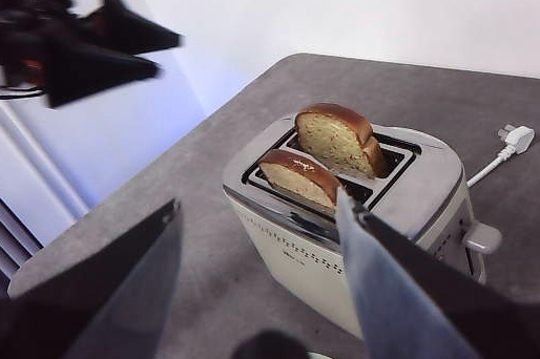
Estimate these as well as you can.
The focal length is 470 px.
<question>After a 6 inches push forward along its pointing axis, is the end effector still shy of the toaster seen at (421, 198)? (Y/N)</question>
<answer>Y</answer>
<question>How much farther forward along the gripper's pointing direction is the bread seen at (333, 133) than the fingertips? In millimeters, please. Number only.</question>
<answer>338</answer>
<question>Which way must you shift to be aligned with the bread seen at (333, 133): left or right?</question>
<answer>right</answer>
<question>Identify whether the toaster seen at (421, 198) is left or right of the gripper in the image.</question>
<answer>right</answer>
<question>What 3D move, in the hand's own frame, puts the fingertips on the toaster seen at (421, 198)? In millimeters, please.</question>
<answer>137 right; 140 down; 241 forward</answer>
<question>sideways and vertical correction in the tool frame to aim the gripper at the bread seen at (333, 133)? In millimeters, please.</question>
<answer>74 right; 120 down</answer>
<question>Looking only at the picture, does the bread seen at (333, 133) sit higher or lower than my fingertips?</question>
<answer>higher</answer>
